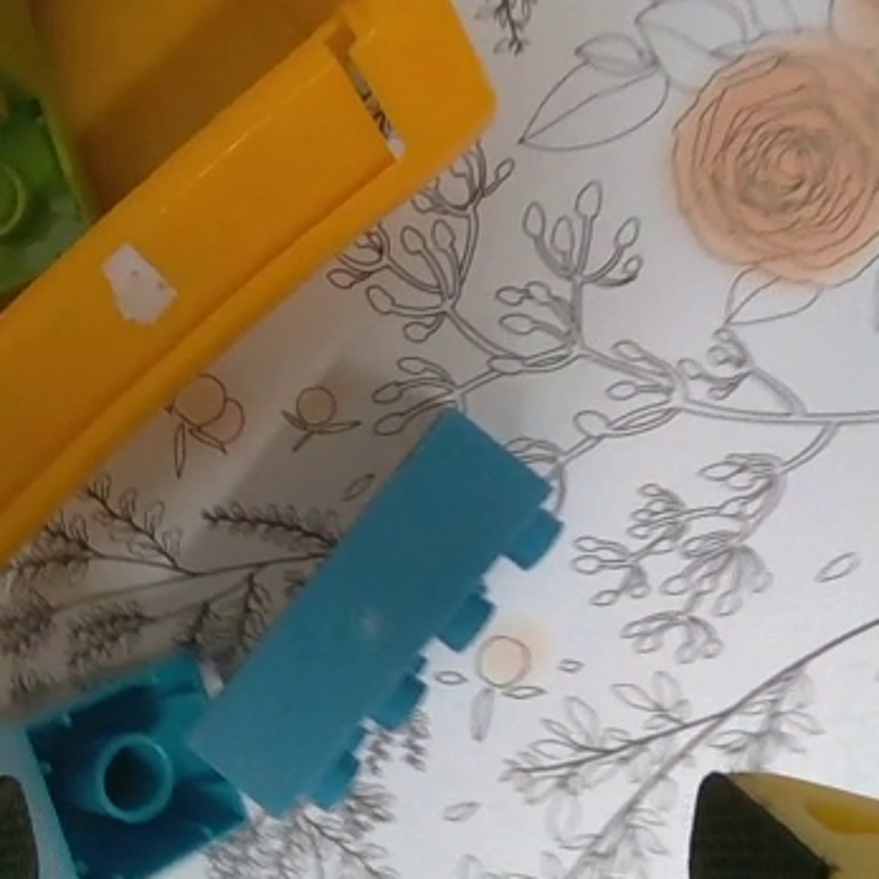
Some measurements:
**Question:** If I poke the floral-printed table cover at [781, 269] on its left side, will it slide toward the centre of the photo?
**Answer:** no

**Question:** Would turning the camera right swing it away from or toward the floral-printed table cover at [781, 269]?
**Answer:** toward

